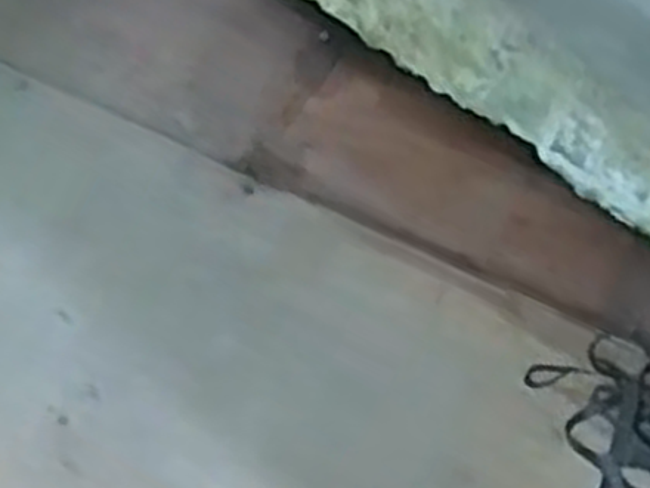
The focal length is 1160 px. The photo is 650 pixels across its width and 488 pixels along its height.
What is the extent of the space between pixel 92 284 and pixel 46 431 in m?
0.24

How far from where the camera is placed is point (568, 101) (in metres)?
1.41

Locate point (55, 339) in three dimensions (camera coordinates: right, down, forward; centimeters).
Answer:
(-39.0, 13.7, 163.6)

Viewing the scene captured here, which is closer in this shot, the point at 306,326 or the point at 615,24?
the point at 615,24

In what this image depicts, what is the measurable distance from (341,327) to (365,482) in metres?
0.24

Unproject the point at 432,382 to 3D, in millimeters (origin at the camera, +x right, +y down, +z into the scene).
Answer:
(149, 197, 1663)

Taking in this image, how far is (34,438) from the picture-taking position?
5.092 ft

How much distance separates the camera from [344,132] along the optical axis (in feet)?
6.26

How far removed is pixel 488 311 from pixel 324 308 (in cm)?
24.0

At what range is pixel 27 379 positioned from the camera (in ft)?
5.25

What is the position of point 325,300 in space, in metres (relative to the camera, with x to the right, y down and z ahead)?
(-0.001, 0.085, 1.723)

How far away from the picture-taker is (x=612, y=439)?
1.64m

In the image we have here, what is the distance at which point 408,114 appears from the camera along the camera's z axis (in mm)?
1991

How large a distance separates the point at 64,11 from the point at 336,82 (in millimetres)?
476

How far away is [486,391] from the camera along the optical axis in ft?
5.45

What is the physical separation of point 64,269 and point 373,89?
630 millimetres

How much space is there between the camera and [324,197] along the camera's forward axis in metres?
1.82

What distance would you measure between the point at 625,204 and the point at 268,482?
58.3 centimetres

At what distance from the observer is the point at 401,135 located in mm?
1927
